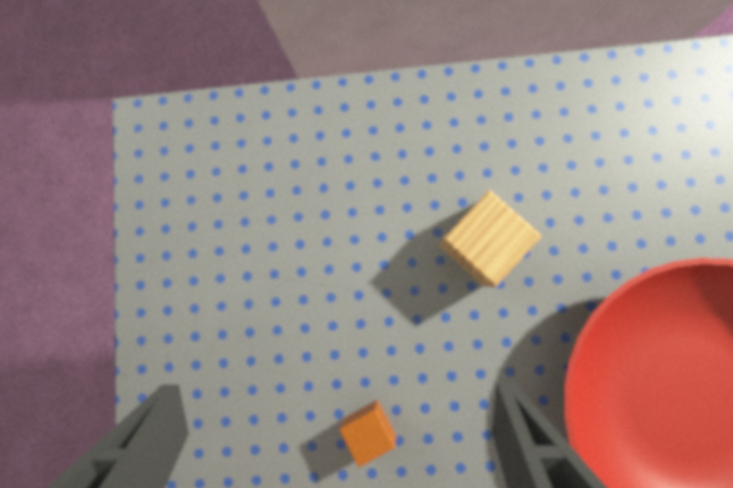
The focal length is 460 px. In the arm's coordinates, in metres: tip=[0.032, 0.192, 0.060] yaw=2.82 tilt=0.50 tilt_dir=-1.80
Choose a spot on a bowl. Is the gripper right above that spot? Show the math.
Bowl: pixel (712, 412)
Where the gripper would land: (375, 334)
Error right in the picture: about 0.178 m
Error up in the picture: about -0.040 m
Picture right, in the arm's axes = (cos(yaw), sin(yaw)) = (cos(2.82), sin(2.82)) = (-0.949, 0.316)
Picture up, in the arm's axes = (-sin(yaw), cos(yaw)) = (-0.316, -0.949)
Move = error right * picture right + error up * picture up = 0.178 * (-0.949, 0.316) + (-0.040) * (-0.316, -0.949) = (-0.156, 0.094) m
Goal = tip + move = (0.032, 0.192) + (-0.156, 0.094) = (-0.124, 0.286) m
Distance to move = sqrt((-0.156)^2 + 0.094^2) = 0.182 m
Lined up (within 0.02 m)? 0.182 >= 0.02, so no
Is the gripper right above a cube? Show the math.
Cube: pixel (367, 433)
Where the gripper would land: (375, 334)
Error right in the picture: about -0.003 m
Error up in the picture: about -0.047 m
Picture right, in the arm's axes = (cos(yaw), sin(yaw)) = (cos(2.82), sin(2.82)) = (-0.949, 0.316)
Picture up, in the arm's axes = (-sin(yaw), cos(yaw)) = (-0.316, -0.949)
Move = error right * picture right + error up * picture up = -0.003 * (-0.949, 0.316) + (-0.047) * (-0.316, -0.949) = (0.018, 0.044) m
Goal = tip + move = (0.032, 0.192) + (0.018, 0.044) = (0.050, 0.236) m
Distance to move = sqrt(0.018^2 + 0.044^2) = 0.048 m
Lined up (within 0.02 m)? 0.048 >= 0.02, so no
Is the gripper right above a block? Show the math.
Block: pixel (490, 240)
Where the gripper would land: (375, 334)
Error right in the picture: about 0.059 m
Error up in the picture: about 0.049 m
Picture right, in the arm's axes = (cos(yaw), sin(yaw)) = (cos(2.82), sin(2.82)) = (-0.949, 0.316)
Picture up, in the arm's axes = (-sin(yaw), cos(yaw)) = (-0.316, -0.949)
Move = error right * picture right + error up * picture up = 0.059 * (-0.949, 0.316) + 0.049 * (-0.316, -0.949) = (-0.071, -0.028) m
Goal = tip + move = (0.032, 0.192) + (-0.071, -0.028) = (-0.039, 0.164) m
Distance to move = sqrt((-0.071)^2 + (-0.028)^2) = 0.076 m
Lined up (within 0.02 m)? 0.076 >= 0.02, so no
